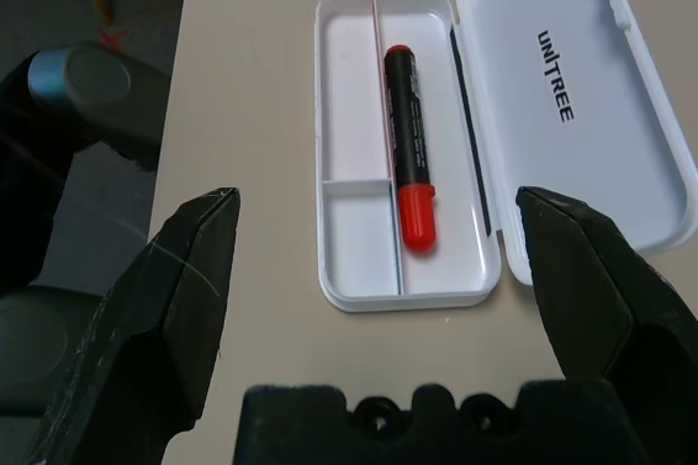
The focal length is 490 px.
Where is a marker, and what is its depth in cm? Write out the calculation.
Position in the image: (410, 152)
Edges: (393, 150), (425, 147)
Apparent size = √((425 − 393)² + (150 − 147)²) = 32 px
Real size ≈ 1.7 cm
Distance from the camera = focal length × real size / apparent size = 490 × 1.7 / 32 = 26.0 cm
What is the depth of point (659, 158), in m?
0.174
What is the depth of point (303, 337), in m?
0.228
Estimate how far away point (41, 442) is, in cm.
6.3
